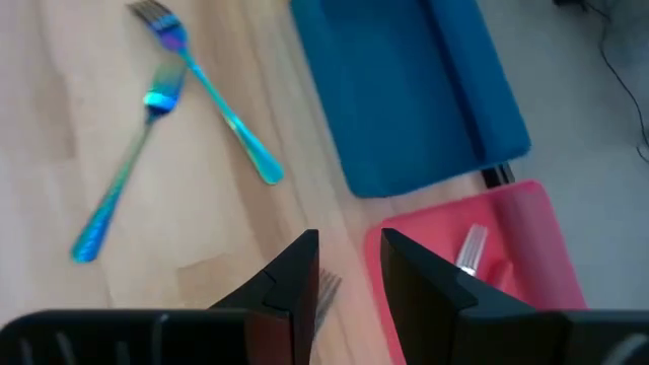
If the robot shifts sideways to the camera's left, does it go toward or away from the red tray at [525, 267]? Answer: away from
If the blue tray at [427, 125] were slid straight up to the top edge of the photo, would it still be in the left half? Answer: no
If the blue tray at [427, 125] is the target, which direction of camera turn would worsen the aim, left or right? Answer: left
